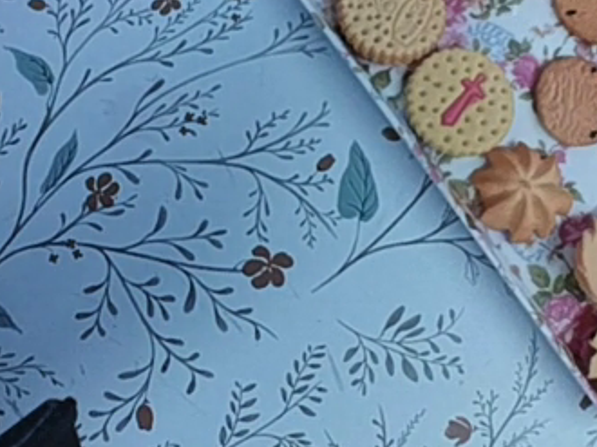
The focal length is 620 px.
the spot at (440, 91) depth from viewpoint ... 250 millimeters
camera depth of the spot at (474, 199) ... 250 millimeters
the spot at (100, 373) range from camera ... 241 millimeters
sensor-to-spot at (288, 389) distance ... 243 millimeters
